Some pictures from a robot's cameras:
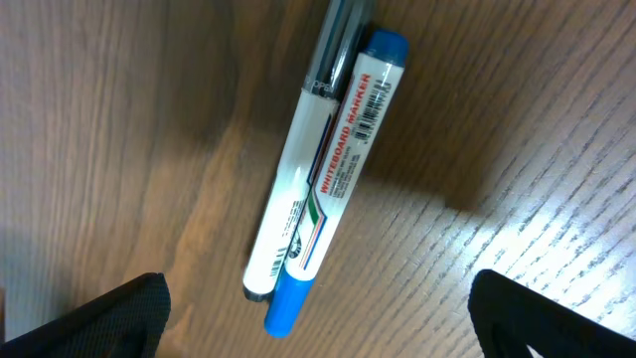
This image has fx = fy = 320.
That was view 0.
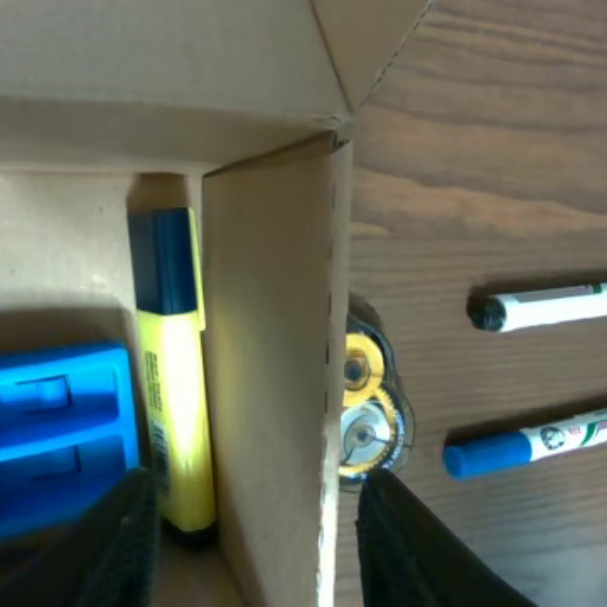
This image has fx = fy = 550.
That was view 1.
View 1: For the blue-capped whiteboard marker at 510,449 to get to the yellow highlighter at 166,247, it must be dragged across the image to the left.
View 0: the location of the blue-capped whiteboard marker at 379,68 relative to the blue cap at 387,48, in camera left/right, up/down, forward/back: 3 millimetres left, 6 millimetres down and 1 millimetre forward
